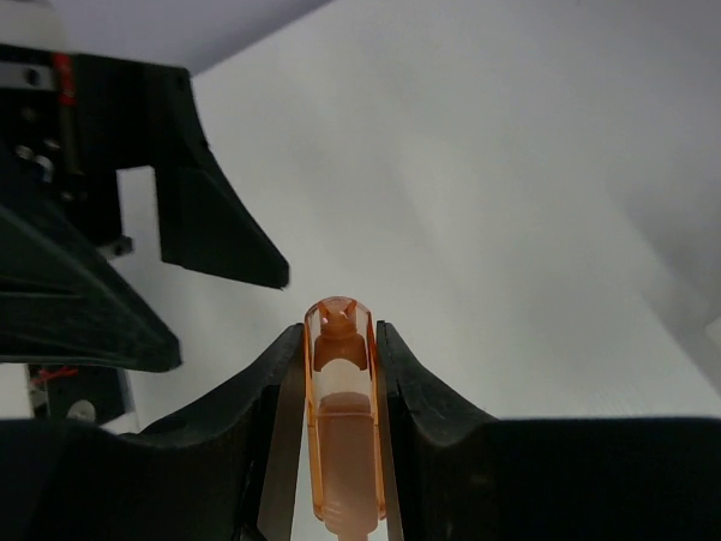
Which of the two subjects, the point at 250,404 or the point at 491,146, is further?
the point at 491,146

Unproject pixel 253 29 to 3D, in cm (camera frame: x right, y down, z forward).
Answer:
(-12.9, -29.0, 56.8)

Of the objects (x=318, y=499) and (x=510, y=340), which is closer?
(x=318, y=499)

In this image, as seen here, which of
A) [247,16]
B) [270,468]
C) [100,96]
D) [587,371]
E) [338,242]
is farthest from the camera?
[247,16]

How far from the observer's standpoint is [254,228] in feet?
0.755

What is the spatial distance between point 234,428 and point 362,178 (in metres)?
0.404

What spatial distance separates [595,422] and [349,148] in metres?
0.463

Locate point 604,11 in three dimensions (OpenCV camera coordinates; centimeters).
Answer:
(24.1, -25.7, 46.6)

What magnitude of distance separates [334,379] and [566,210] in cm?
32.4

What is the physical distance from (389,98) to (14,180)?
398mm

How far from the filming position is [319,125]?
49.6 centimetres

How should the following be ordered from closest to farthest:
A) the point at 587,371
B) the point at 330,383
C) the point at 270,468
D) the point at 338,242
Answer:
the point at 270,468 → the point at 330,383 → the point at 587,371 → the point at 338,242

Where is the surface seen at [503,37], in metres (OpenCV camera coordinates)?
(0.146, -0.238, 0.483)

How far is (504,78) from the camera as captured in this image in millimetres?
464

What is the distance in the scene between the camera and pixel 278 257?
0.232 m

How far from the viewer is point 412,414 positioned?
7.8 centimetres

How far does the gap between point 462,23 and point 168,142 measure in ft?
1.294

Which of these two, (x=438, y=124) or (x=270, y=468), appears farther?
(x=438, y=124)

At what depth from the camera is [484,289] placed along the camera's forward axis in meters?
0.389

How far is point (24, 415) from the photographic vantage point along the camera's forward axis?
0.456 metres

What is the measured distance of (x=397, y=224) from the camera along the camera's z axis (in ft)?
1.413

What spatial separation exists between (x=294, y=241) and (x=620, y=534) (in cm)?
43.0

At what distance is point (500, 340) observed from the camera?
371 millimetres
